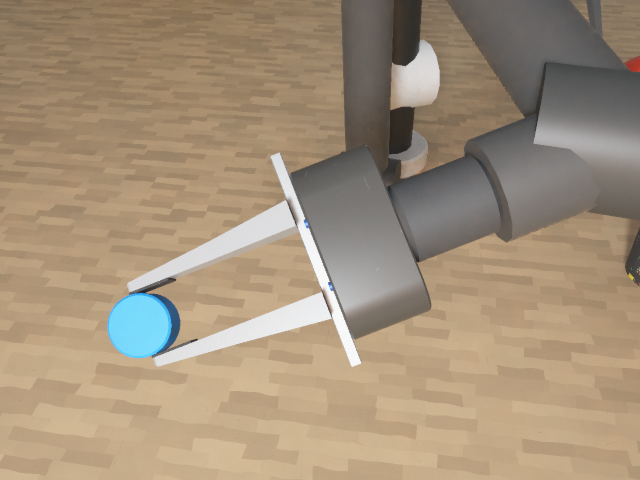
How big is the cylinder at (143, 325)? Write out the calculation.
True span ≈ 3.6 cm
Edges: (108, 325), (179, 325)
Span in the image = 179 - 108 = 71 px
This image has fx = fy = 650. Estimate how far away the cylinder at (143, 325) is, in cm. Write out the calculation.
Distance = focal length · true span / span in the image = 650 · 3.6 / 71 = 33.0 cm
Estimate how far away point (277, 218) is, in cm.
33.1
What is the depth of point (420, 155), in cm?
108.5
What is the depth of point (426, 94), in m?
1.024
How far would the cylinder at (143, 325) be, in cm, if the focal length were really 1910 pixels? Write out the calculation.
Distance = focal length · true span / span in the image = 1910 · 3.6 / 71 = 96.8 cm
